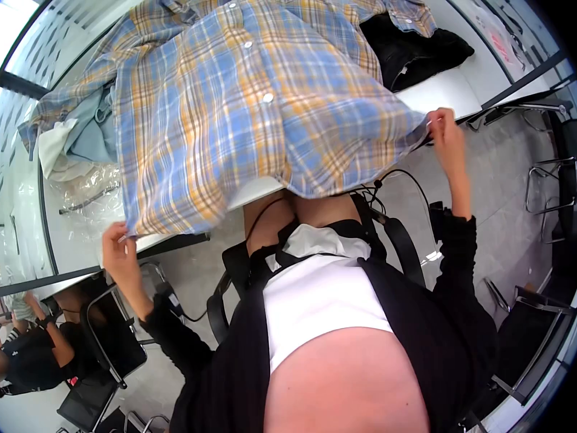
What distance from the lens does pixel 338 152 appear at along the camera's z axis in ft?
1.110

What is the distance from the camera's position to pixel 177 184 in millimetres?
282

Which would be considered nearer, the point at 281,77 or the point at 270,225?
the point at 281,77

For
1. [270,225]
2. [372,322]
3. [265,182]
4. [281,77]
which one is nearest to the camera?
[372,322]

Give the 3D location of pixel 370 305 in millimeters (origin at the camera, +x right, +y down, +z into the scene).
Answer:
(83, 87, 198)

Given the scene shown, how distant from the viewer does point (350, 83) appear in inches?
11.61

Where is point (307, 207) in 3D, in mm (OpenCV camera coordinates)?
(50, -23, 571)

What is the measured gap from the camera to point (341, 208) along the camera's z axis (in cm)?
55.6

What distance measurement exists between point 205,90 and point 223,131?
0.094m

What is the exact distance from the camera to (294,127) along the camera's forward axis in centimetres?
28.8

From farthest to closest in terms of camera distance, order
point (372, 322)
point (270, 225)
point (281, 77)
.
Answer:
point (270, 225)
point (281, 77)
point (372, 322)

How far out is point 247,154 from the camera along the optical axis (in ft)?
0.903

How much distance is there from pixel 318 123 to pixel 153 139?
0.869 feet

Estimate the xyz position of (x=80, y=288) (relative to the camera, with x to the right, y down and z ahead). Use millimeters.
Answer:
(-769, 279, 522)

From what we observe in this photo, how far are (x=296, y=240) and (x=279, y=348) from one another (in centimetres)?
28.2

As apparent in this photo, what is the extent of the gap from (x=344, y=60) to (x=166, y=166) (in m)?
0.335

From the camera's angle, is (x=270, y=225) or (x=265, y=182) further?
(x=270, y=225)

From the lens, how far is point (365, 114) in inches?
10.70

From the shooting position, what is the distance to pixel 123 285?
262mm

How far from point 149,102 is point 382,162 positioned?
1.424ft

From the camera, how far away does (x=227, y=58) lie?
281mm

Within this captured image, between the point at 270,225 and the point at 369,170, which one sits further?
the point at 270,225

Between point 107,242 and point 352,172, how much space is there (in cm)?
41.6
